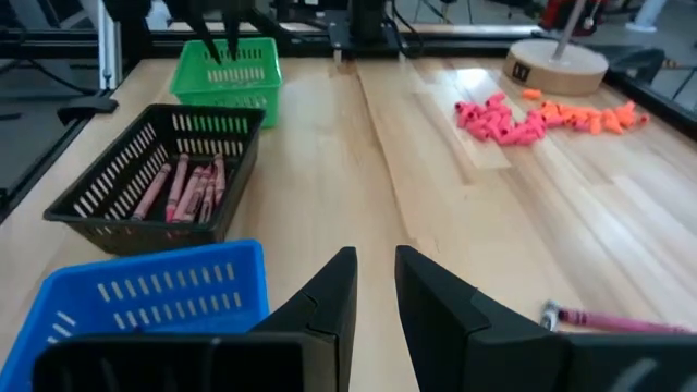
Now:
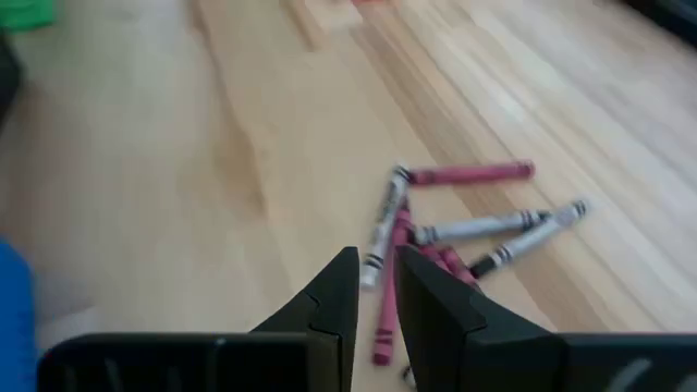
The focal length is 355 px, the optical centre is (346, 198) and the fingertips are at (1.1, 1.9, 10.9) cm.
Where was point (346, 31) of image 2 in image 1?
[496, 171]
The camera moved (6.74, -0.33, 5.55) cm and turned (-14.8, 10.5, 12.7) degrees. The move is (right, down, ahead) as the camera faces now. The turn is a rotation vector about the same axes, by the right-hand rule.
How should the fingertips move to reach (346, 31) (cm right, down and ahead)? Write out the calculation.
In image 1: (496, 171)
Lens distortion: small
Corrected for the turn = (496, 171) rotated by (14.8, -10.5, -12.7) degrees = (412, 53)
Parallax in x = 412 - 346 = 66 px
Pixels from centre = 412 - 346 = 66 px
Depth = (focal length × move right - pixels from centre × move ahead) / parallax = (355 × 6.74 - 66 × 5.55) / 66 = (2392.7 - 366.3) / 66 = 2026.4 / 66 = 30.7 cm
Right of the camera = (x - centre x) × depth / focal length = (346 - 346) × 30.7 / 355 = 0.0 cm
Down from the camera = (y - centre y) × depth / focal length = (31 - 198) × 30.7 / 355 = -14.4 cm
Offset = (right, down, depth) - fingertips = (0.0, -14.4, 30.7) - (1.1, 1.9, 10.9) = (-1.1, -16.3, 19.8) cm
Would the fingertips close on that exact spot? no
